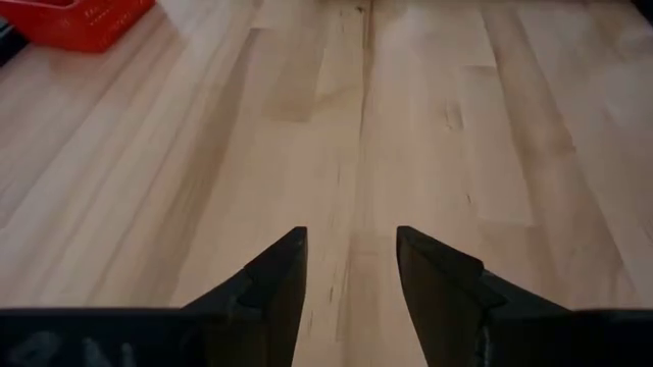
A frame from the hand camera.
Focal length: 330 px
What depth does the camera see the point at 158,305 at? 8.2 inches
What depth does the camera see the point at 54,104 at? 12.6 inches
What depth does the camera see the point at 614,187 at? 10.1 inches
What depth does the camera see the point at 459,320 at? 2.7 inches
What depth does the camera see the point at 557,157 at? 10.8 inches
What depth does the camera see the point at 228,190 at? 10.2 inches
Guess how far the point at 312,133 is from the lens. 11.5 inches
